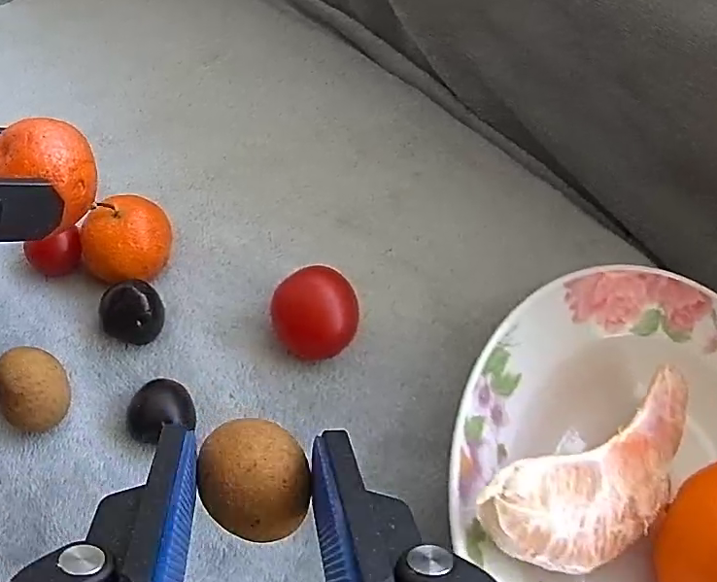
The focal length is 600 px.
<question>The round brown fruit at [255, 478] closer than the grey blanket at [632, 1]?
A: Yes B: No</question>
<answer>A</answer>
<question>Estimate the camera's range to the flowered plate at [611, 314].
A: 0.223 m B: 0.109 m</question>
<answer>A</answer>
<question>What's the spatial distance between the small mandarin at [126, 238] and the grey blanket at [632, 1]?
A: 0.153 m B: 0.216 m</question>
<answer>B</answer>
